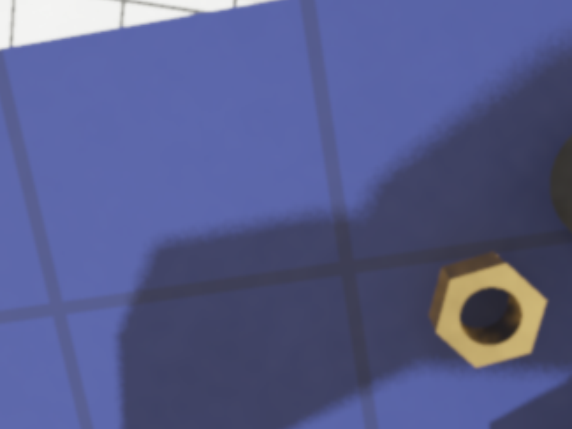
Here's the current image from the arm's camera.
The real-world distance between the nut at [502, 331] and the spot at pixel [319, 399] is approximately 35 mm.
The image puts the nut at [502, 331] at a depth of 111 mm.
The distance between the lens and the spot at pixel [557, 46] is 107 mm.
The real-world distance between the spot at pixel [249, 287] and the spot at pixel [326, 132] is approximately 31 mm.
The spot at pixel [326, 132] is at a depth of 112 mm.
